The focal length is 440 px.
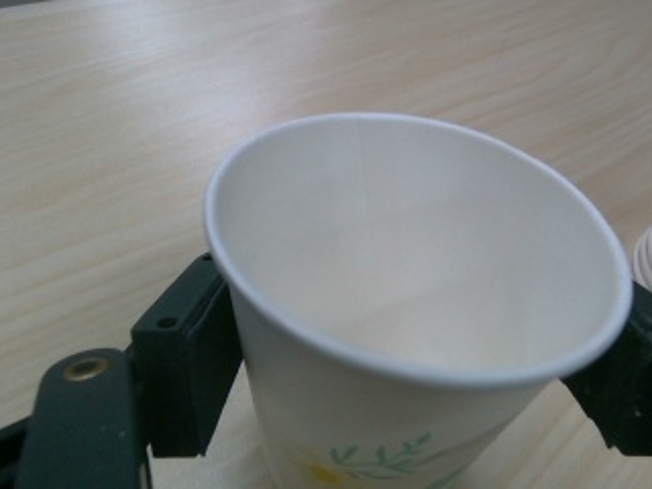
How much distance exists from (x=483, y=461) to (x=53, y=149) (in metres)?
0.216

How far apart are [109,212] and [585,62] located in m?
0.314

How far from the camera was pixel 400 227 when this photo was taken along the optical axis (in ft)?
0.328

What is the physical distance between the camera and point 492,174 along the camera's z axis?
91 mm

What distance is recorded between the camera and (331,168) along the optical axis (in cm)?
9.3

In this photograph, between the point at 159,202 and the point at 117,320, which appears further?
the point at 159,202

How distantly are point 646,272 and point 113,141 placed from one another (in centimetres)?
24.0

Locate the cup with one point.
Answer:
(406, 253)

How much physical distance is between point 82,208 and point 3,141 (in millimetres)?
62

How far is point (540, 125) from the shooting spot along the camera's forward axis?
244 mm

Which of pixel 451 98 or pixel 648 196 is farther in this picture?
pixel 451 98

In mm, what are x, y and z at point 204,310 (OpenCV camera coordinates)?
(-20, 11, 75)

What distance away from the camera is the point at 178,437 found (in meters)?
0.072

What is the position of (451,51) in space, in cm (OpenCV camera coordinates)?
(8.5, -13.0, 29.3)

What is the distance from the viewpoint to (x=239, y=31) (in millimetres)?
290

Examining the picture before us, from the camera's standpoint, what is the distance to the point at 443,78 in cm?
26.9

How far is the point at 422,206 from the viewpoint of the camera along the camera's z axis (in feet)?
0.320

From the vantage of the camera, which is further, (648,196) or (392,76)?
(392,76)
